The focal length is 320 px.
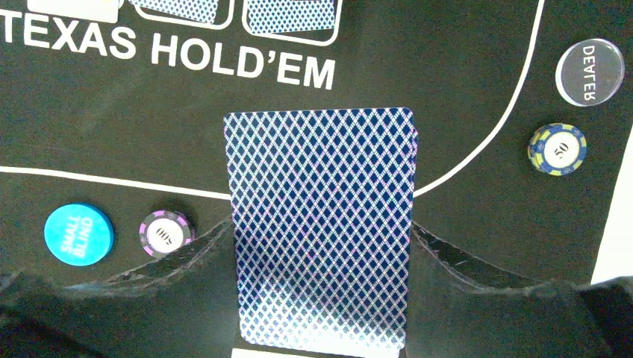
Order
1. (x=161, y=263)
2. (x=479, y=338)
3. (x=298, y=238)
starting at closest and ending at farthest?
1. (x=479, y=338)
2. (x=161, y=263)
3. (x=298, y=238)

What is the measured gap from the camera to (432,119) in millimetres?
252

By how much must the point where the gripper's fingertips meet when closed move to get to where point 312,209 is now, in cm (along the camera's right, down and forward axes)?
(-0.2, -0.7, -3.9)

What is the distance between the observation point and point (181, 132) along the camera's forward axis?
24.7 cm

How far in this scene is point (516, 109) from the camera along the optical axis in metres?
0.25

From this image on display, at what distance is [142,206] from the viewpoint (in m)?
0.25

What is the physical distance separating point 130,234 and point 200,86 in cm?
13.1

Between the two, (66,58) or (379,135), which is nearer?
(379,135)

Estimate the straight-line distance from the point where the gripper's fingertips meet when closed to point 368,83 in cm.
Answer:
13.9

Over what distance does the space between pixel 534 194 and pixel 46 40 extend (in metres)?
0.40

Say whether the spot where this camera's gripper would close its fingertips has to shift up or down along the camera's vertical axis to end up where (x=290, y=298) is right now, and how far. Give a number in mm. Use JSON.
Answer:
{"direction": "down", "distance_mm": 26}

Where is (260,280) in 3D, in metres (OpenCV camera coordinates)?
(-0.022, 0.038, 0.119)

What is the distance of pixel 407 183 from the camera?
10.4 centimetres

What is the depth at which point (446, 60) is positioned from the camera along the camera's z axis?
246 millimetres

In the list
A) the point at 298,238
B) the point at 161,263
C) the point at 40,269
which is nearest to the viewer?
the point at 161,263

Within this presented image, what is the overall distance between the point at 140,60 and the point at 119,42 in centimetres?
1.9

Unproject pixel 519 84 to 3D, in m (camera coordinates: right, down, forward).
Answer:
(0.157, -0.075, 0.251)

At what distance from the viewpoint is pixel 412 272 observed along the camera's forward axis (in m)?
0.10

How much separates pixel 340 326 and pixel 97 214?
0.739 ft

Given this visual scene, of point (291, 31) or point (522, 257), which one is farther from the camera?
point (522, 257)

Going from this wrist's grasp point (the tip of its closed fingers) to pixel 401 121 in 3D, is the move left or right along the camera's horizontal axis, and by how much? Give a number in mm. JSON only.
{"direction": "right", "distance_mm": 27}

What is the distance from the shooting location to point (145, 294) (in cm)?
6.0

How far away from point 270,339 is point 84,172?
21.7cm

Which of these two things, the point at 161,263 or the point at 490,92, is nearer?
the point at 161,263

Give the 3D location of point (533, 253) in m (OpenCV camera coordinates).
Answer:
(0.182, 0.063, 0.270)

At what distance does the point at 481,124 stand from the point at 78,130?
31.4 cm

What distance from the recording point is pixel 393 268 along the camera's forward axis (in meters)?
0.11
